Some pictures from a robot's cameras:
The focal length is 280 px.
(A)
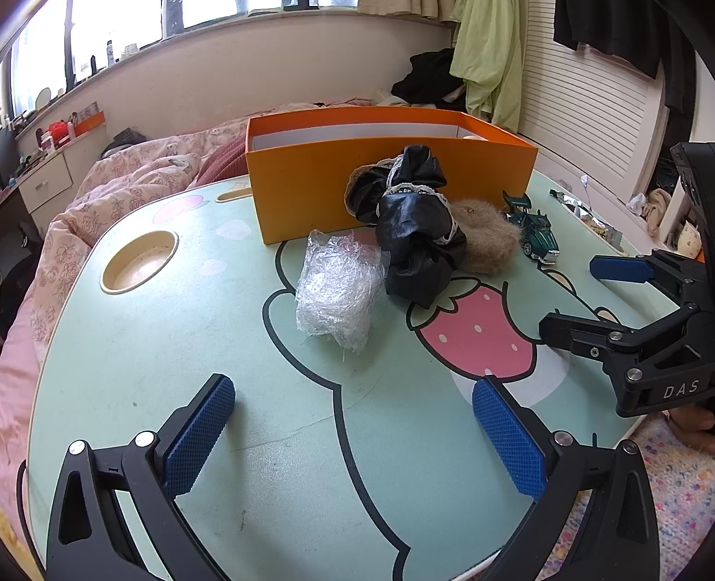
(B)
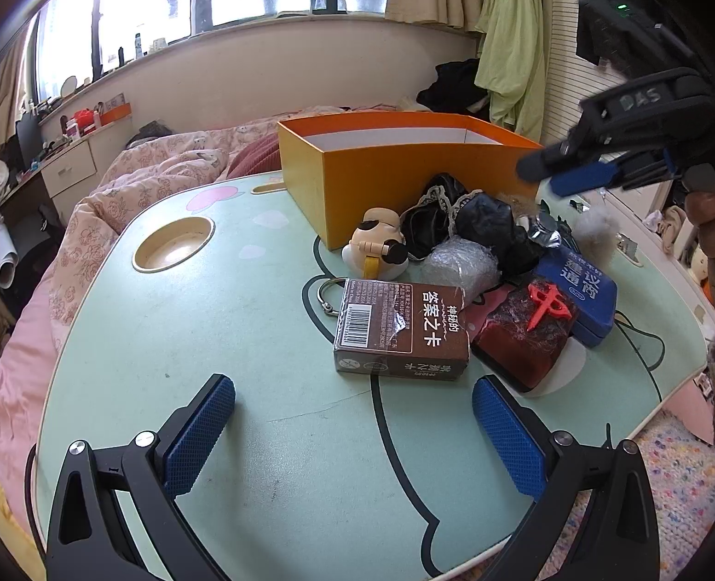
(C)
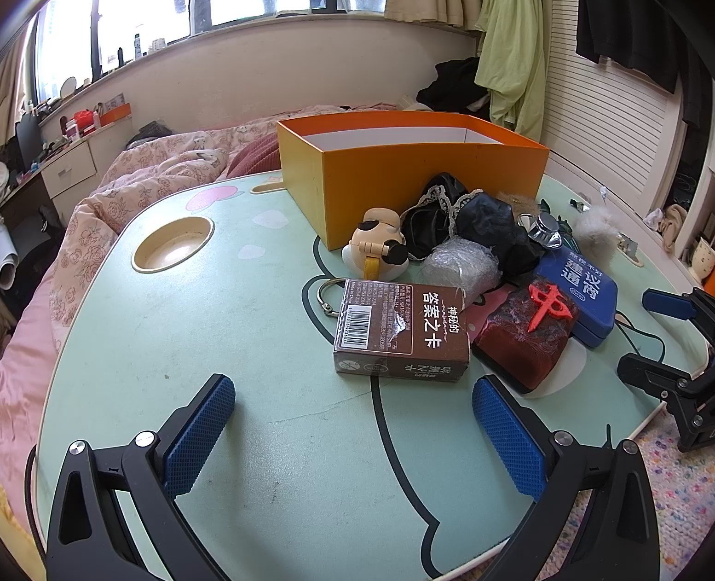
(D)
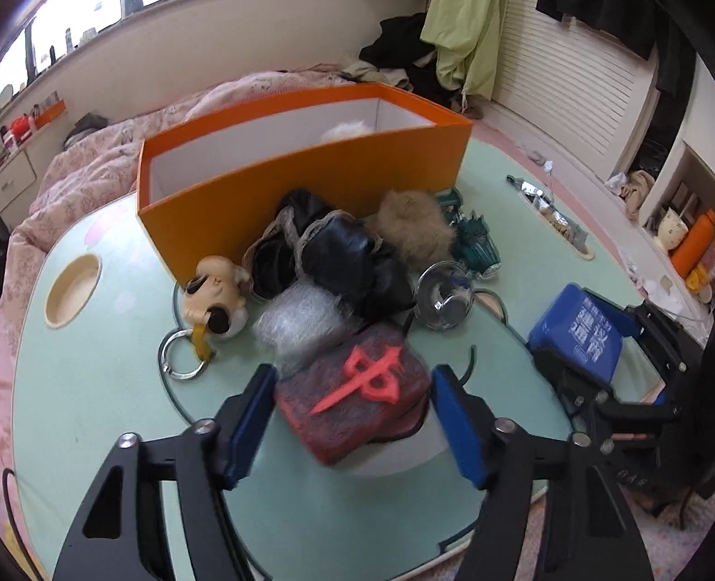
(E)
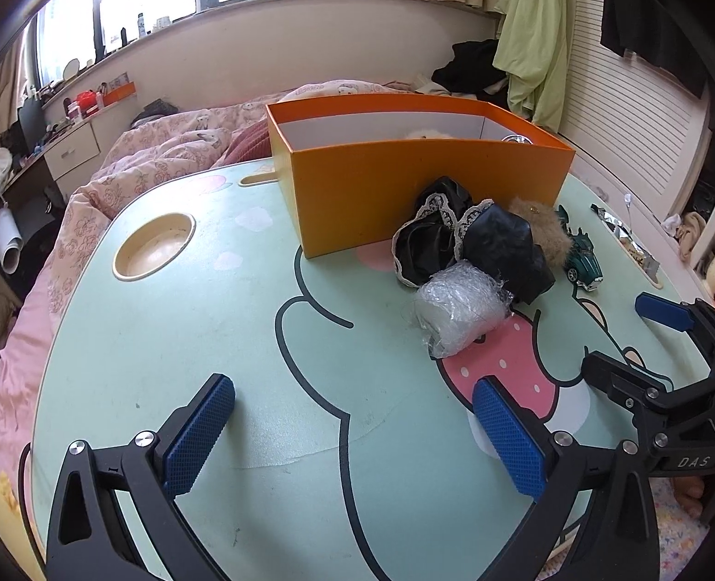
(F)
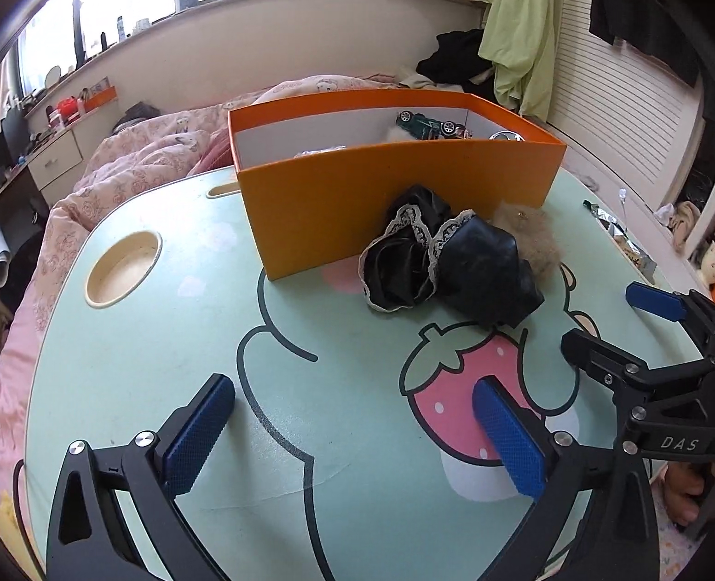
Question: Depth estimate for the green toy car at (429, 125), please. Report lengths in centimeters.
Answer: approximately 19.3cm

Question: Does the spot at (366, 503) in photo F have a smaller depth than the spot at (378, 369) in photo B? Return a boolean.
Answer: true

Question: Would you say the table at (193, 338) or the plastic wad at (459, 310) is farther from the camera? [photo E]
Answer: the table

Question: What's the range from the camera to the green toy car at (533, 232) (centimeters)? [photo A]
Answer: approximately 17.0cm

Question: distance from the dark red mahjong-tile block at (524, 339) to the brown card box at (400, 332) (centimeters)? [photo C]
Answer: approximately 5.4cm

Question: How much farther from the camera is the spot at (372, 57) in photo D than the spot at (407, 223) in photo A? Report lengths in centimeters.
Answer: 79.0cm

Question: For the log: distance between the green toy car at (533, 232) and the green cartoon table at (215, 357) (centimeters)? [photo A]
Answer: approximately 21.3cm

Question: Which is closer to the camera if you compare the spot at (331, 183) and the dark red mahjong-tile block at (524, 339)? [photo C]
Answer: the dark red mahjong-tile block at (524, 339)

